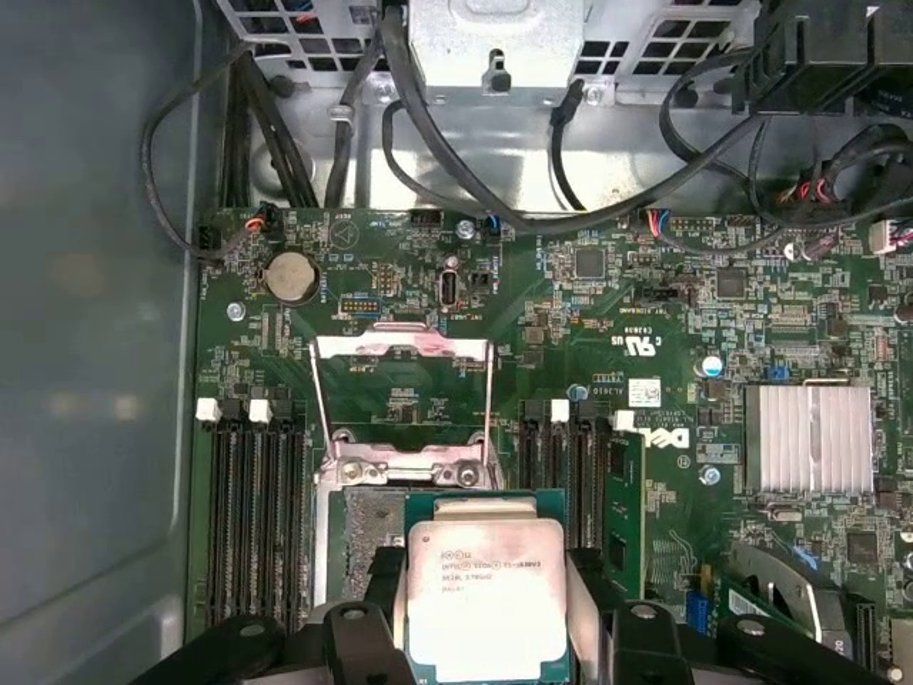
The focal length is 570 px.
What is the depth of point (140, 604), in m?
0.201
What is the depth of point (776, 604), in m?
0.183
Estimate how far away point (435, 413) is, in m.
0.231
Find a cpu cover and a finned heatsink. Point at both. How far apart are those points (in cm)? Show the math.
Cpu cover: at (374, 346), depth ~ 23.1 cm
Finned heatsink: at (809, 435), depth ~ 21.8 cm
Difference in the image plane ~ 17.4 cm
Depth difference = 23.1 - 21.8 = 1.3 cm
Distance = sqrt(difference in the image plane**2 + depth difference**2) = sqrt(17.4**2 + 1.3**2) = 17.4 cm
